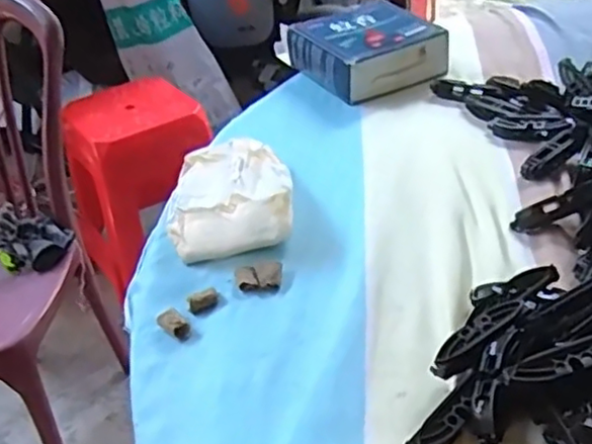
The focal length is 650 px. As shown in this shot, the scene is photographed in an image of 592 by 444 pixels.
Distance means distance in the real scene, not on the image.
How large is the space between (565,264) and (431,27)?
393 millimetres

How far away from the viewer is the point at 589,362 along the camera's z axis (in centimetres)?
36.3

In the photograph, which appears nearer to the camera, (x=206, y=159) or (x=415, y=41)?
(x=206, y=159)

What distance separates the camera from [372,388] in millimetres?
421

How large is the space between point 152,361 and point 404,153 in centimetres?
33.3

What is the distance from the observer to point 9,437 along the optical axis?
1.532m

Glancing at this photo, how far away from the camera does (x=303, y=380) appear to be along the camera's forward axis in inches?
17.10

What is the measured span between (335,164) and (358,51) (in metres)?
0.177

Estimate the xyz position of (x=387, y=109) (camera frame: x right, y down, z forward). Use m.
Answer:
(0.103, -0.123, 0.756)

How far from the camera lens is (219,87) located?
8.194ft

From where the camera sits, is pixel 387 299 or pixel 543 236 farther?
pixel 543 236

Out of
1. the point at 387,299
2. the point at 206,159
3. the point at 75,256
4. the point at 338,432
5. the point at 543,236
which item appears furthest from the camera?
the point at 75,256

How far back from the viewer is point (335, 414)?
408 mm

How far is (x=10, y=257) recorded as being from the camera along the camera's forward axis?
1277 mm

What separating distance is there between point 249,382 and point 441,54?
1.709 ft

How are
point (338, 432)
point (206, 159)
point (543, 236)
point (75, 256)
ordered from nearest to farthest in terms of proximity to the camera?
point (338, 432), point (543, 236), point (206, 159), point (75, 256)

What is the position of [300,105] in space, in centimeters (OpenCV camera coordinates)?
(0.5, -13.2, 78.5)

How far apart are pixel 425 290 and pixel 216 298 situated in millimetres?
163

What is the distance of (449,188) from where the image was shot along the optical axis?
1.990ft

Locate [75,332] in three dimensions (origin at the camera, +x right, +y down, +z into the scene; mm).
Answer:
(-629, 318, 1835)

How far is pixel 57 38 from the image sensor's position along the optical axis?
120.0 centimetres

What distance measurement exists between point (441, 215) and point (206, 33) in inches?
89.65
